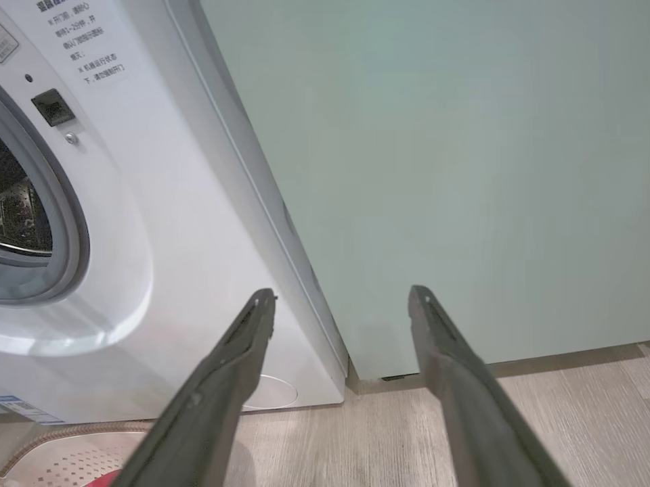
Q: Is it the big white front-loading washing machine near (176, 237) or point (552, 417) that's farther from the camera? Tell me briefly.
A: Point (552, 417) is the farther one.
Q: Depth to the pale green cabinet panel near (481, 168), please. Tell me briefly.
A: About 24.0 cm.
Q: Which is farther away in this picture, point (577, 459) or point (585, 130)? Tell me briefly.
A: Point (577, 459) is further.
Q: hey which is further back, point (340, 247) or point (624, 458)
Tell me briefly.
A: Point (624, 458) is more distant.
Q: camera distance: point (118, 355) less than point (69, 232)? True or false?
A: false
